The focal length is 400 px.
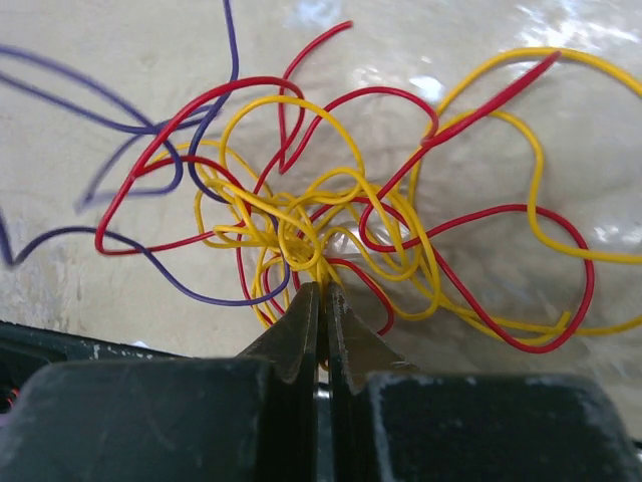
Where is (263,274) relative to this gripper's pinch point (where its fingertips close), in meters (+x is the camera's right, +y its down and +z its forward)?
(-0.026, -0.006, 0.015)

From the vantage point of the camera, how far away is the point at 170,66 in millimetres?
166

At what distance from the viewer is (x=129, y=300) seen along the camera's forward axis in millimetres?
219

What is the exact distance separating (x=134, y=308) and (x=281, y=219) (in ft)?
0.430

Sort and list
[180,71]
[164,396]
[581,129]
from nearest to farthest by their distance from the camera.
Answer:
[164,396], [581,129], [180,71]

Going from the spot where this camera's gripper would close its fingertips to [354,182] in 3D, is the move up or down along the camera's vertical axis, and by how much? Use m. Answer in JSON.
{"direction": "up", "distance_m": 0.040}

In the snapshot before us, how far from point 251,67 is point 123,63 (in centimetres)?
7.5

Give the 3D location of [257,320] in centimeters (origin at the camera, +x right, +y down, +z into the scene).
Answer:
(-3.2, 3.3, 17.5)

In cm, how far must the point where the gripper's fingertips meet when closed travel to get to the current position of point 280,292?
2.4

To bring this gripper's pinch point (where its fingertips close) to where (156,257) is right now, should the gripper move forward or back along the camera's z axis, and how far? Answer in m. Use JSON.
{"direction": "forward", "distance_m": 0.049}

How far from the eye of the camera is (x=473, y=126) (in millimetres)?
115

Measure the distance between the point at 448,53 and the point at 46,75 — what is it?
21.3 centimetres

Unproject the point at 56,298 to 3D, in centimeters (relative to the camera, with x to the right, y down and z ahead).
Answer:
(-18.1, 3.4, 25.9)

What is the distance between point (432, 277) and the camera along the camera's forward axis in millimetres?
119

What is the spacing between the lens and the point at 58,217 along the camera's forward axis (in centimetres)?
23.5

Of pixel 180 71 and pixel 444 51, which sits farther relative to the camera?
pixel 180 71

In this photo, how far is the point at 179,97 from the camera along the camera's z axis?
6.59 inches

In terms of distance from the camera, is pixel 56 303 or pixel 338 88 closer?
pixel 338 88

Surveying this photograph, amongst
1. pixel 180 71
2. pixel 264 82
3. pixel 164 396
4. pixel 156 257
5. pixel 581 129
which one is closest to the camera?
pixel 164 396

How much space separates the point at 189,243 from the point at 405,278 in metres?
0.106

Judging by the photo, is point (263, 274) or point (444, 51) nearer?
point (444, 51)

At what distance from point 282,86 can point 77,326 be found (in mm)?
220

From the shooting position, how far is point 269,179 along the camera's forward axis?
154 millimetres

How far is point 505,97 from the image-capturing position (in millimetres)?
106

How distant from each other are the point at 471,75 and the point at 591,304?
7.3 centimetres

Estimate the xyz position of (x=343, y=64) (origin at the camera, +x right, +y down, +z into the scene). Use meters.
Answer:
(0.005, -0.060, 0.129)

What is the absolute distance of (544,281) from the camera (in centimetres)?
11.5
